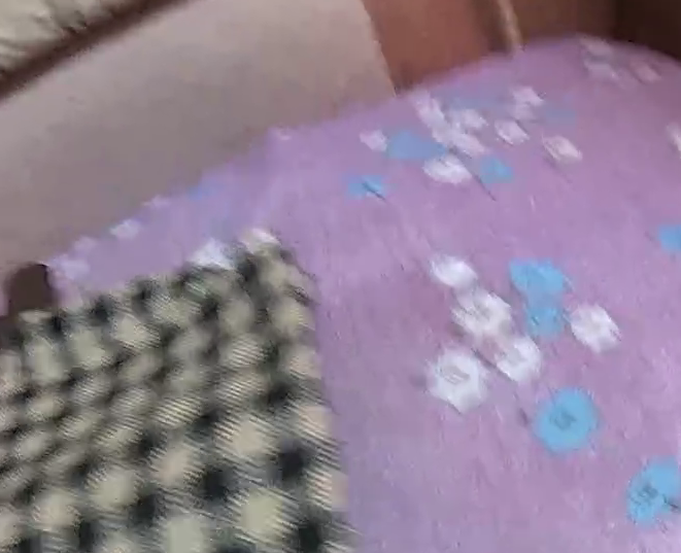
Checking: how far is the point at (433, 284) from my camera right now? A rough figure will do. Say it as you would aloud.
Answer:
twenty-nine centimetres
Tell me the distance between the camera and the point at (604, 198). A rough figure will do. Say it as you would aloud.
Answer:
thirty-one centimetres
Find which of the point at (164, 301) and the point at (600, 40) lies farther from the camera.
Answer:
the point at (600, 40)
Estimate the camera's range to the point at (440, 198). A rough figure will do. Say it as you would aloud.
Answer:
thirty-five centimetres
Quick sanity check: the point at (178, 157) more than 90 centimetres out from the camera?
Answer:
no
